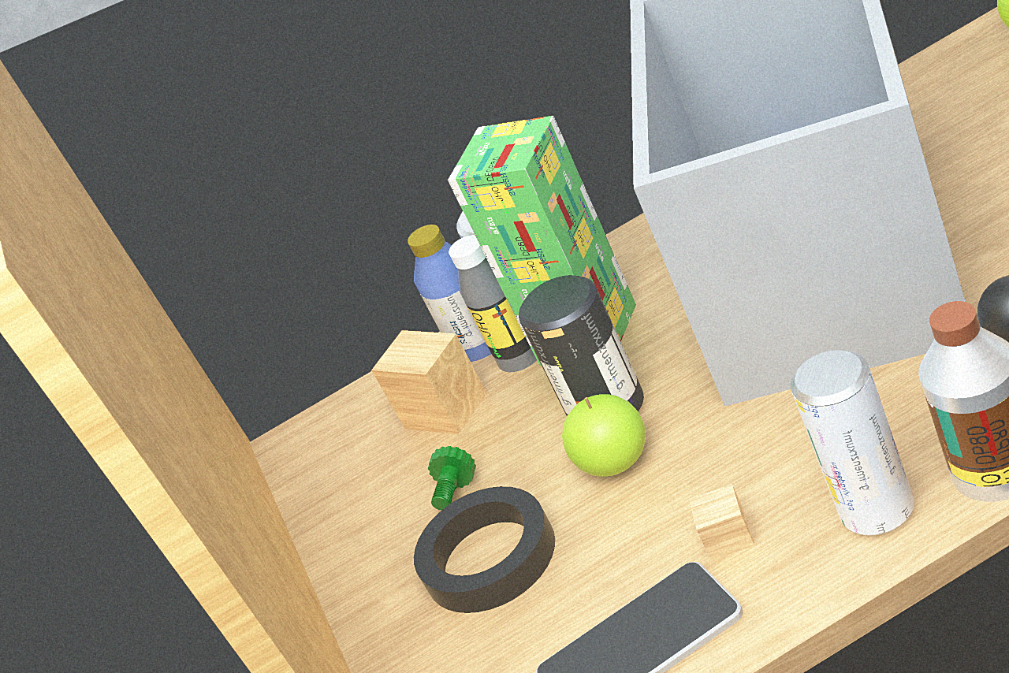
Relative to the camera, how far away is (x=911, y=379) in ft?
4.066

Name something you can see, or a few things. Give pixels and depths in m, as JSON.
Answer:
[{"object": "can", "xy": [578, 342], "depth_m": 1.270}]

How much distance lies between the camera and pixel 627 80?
3.059 meters

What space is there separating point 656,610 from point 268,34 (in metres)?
3.006

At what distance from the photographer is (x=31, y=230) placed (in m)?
0.916

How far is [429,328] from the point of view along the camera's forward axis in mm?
2676

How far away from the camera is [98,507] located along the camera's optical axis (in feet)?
8.686

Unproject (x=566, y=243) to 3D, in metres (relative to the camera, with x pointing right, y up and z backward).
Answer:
(0.051, 0.076, -1.338)

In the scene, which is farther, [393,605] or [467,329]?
[467,329]

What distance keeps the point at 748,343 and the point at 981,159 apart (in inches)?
12.57

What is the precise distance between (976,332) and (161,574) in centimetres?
165.6

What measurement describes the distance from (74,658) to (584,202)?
134.9 cm

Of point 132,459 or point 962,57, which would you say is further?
point 962,57

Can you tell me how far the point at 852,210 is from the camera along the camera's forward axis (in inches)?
46.37

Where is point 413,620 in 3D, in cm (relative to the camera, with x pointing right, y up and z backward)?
(-7.0, -21.8, -124.8)

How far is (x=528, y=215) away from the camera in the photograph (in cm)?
131.7

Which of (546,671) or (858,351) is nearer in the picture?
(546,671)

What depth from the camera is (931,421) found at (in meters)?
1.197
